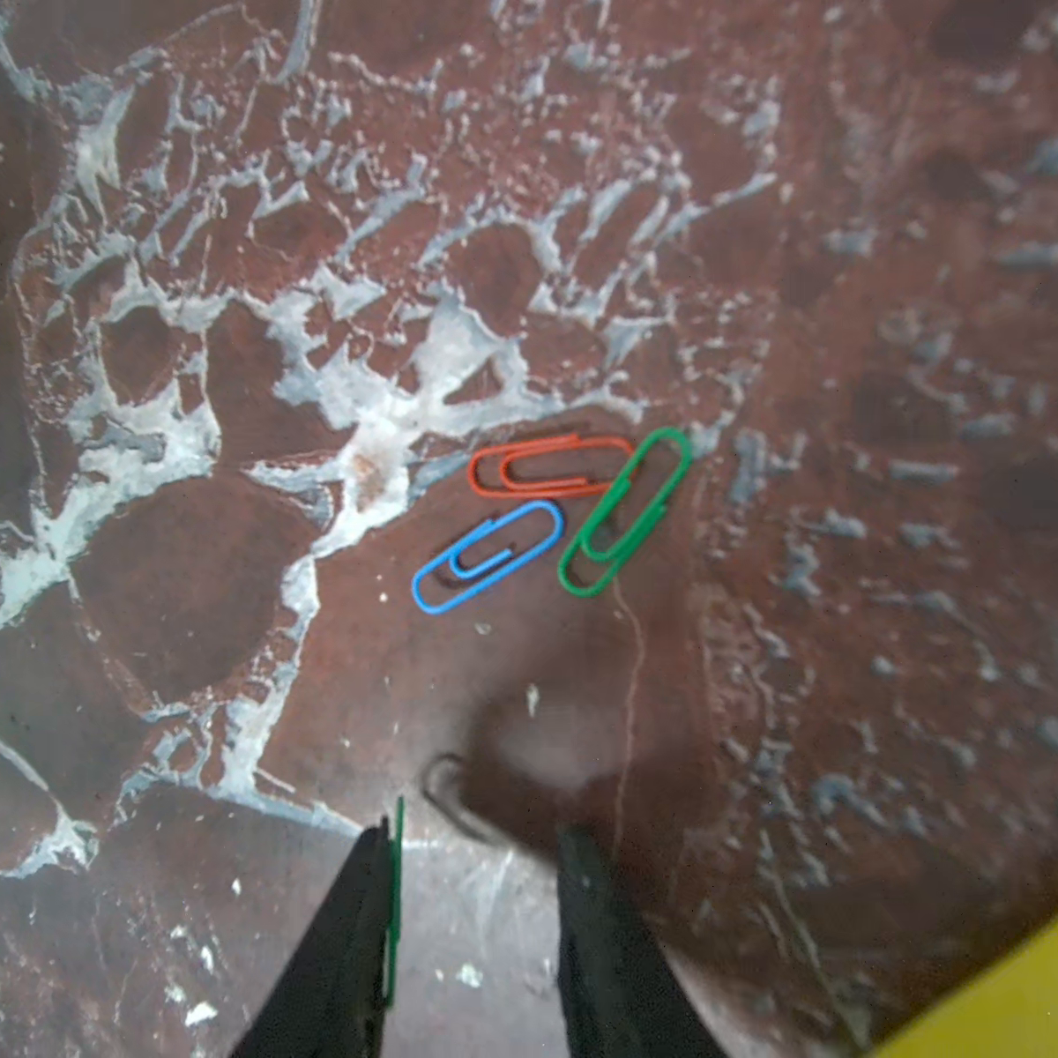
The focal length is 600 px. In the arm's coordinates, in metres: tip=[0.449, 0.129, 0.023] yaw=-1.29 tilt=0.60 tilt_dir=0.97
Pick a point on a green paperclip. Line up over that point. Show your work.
Green paperclip: at (618, 553)
Going straight down, the gripper lands at: (496, 831)
Gap right in the image ~ 0.022 m
Gap up in the image ~ 0.046 m
Image right, in the arm's axes = (cos(yaw), sin(yaw)) = (cos(-1.29), sin(-1.29)) = (0.277, -0.961)
Image up, in the arm's axes = (-sin(yaw), cos(yaw)) = (0.961, 0.277)
Move = gap right * image right + gap up * image up = 0.022 * (0.277, -0.961) + 0.046 * (0.961, 0.277) = (0.050, -0.008) m
Target = tip + move = (0.449, 0.129) + (0.050, -0.008) = (0.499, 0.121) m
Length of the move = sqrt(0.050**2 + (-0.008)**2) = 0.051 m
Lined up before moving (within 0.02 m)? 0.051 >= 0.02, so no
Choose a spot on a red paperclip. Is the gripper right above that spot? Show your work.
Red paperclip: at (559, 487)
Going straight down, the gripper lands at: (496, 831)
Gap right in the image ~ 0.012 m
Gap up in the image ~ 0.056 m
Image right, in the arm's axes = (cos(yaw), sin(yaw)) = (cos(-1.29), sin(-1.29)) = (0.277, -0.961)
Image up, in the arm's axes = (-sin(yaw), cos(yaw)) = (0.961, 0.277)
Move = gap right * image right + gap up * image up = 0.012 * (0.277, -0.961) + 0.056 * (0.961, 0.277) = (0.057, 0.004) m
Target = tip + move = (0.449, 0.129) + (0.057, 0.004) = (0.506, 0.133) m
Length of the move = sqrt(0.057**2 + 0.004**2) = 0.057 m
Lined up (within 0.02 m)? 0.057 >= 0.02, so no
